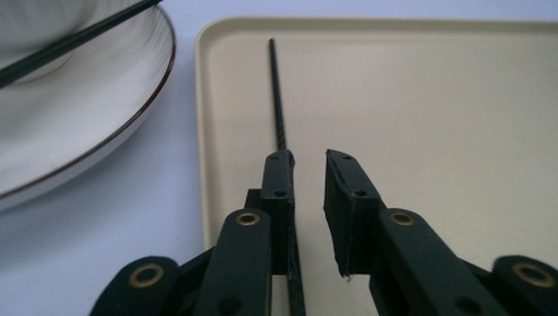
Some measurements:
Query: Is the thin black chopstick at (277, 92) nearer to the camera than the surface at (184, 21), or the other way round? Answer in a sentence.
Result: It's the thin black chopstick at (277, 92).
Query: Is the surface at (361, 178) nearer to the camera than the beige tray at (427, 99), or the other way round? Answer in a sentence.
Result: It's the surface at (361, 178).
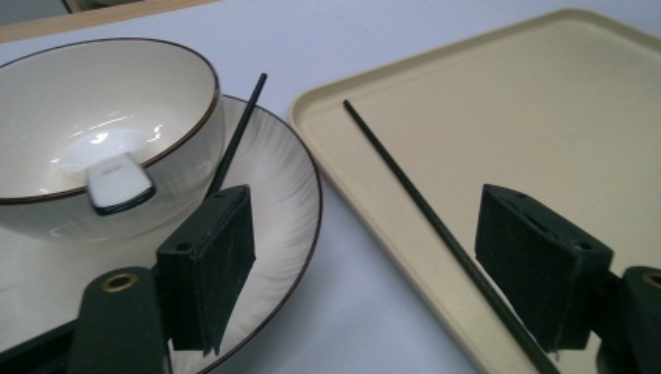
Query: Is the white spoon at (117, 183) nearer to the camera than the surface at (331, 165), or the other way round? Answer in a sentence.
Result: It's the white spoon at (117, 183).
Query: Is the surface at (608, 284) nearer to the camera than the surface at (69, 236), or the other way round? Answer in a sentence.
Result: It's the surface at (608, 284).
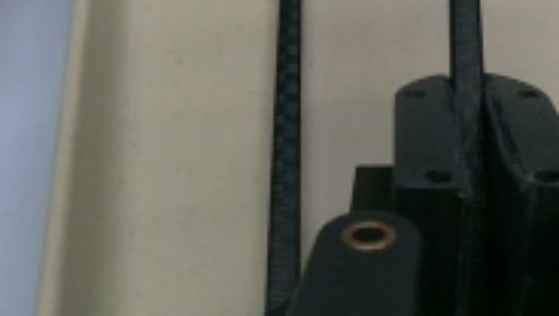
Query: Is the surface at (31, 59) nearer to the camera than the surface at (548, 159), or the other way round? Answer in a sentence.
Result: It's the surface at (548, 159).
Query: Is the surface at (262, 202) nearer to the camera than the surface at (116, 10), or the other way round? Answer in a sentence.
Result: It's the surface at (262, 202).
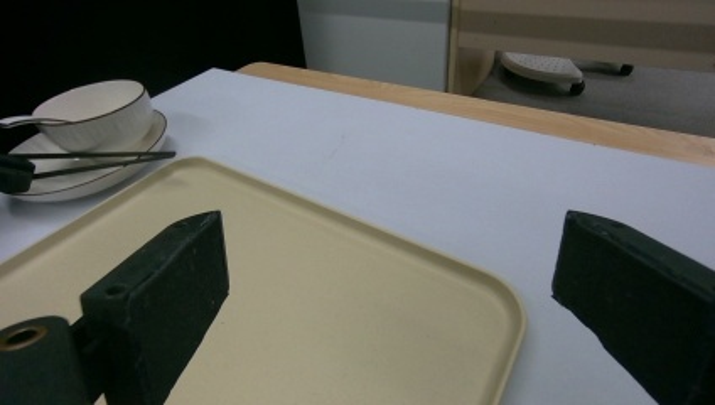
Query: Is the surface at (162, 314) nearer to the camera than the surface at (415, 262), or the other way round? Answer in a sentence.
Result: It's the surface at (162, 314).
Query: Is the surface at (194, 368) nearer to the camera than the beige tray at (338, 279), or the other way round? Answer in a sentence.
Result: It's the surface at (194, 368).
